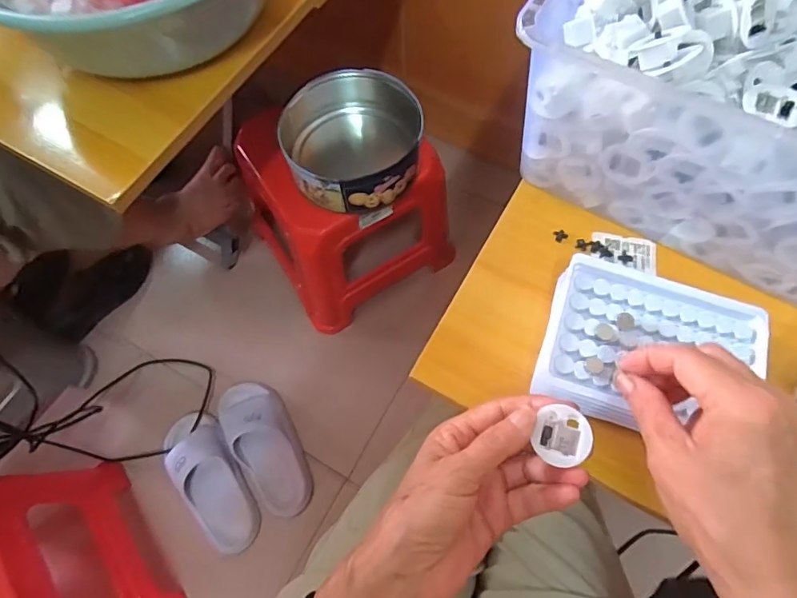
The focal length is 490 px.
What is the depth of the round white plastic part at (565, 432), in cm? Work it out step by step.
Edges: (560, 403), (560, 468)
Real size: about 3.6 cm
Size in the image = 468 - 403 = 65 px
Distance from the camera = focal length * real size / size in the image = 490 * 3.6 / 65 = 27.1 cm
